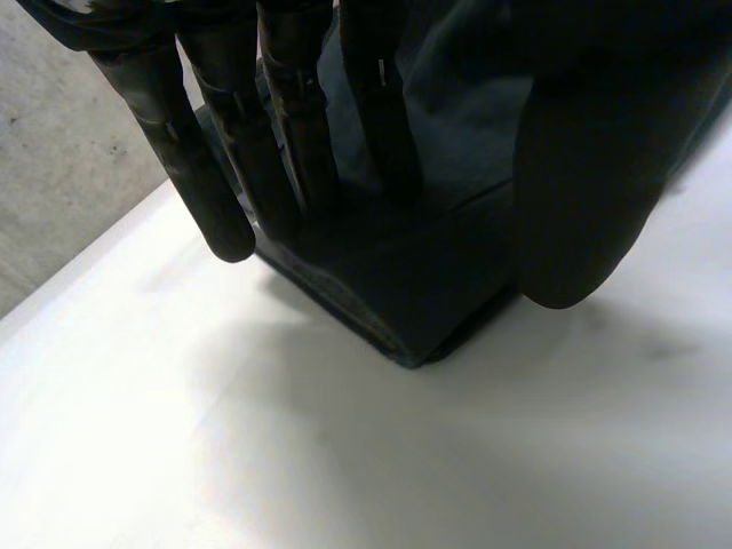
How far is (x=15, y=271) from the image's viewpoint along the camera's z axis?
1.823 feet

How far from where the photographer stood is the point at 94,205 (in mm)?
623

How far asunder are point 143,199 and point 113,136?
96 mm

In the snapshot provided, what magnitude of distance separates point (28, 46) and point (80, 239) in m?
0.251

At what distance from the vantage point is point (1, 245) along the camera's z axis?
1.791 feet

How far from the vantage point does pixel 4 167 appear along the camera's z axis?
55.0cm

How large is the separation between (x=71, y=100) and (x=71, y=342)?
463 mm

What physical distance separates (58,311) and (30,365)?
9.1 cm

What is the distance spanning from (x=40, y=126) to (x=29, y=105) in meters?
0.026

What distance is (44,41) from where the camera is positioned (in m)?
0.585

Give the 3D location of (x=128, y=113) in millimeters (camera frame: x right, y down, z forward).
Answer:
(-354, -245, 661)

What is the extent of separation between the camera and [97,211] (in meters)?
0.626

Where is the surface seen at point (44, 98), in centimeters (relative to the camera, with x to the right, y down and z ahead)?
(-42.3, -23.5, 58.3)

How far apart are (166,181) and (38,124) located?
0.169 meters

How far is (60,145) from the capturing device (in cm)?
59.5

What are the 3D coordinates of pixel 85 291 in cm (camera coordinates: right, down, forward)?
(-25.2, 1.1, 39.8)

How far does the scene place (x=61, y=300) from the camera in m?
0.420

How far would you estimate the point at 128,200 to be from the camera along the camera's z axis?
65.7cm
